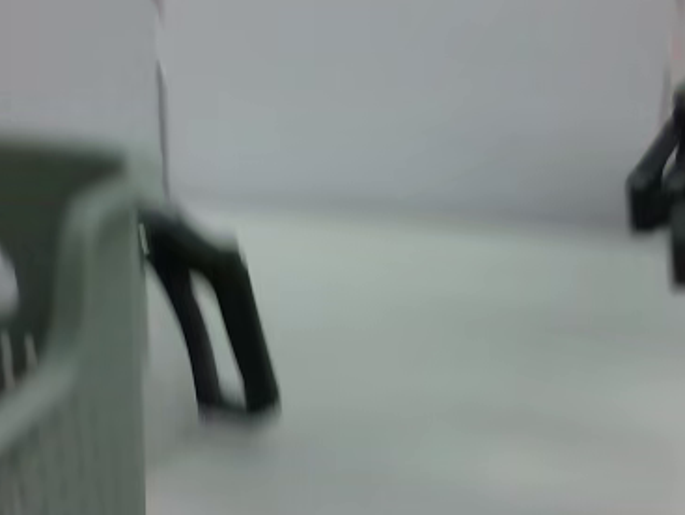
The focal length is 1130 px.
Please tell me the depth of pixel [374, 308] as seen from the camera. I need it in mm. 726
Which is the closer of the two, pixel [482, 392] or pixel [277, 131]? pixel [482, 392]
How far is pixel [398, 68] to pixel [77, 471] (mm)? 643
